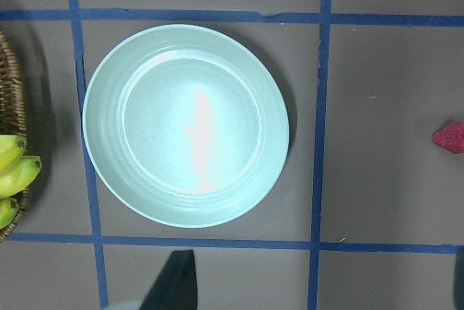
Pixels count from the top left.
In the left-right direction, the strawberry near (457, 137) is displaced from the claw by 0.137 metres right.
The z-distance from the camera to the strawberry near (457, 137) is 0.406 metres.
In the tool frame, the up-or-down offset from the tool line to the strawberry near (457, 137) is 0.001 metres up.
